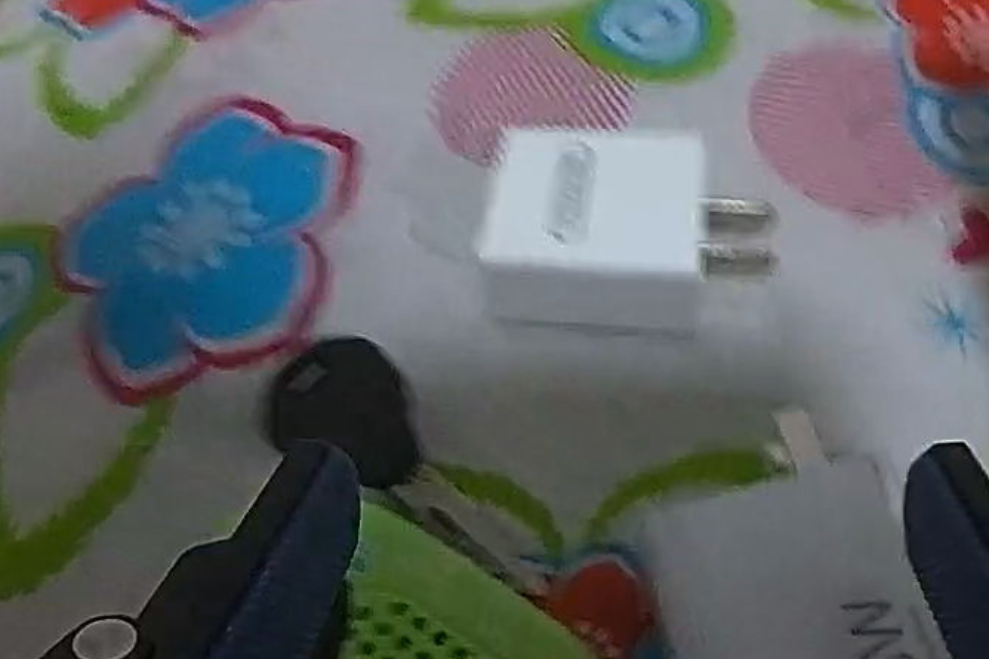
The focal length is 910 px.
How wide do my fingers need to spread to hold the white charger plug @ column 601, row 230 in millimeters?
Width-wise, the white charger plug @ column 601, row 230 comes in at 42 mm.
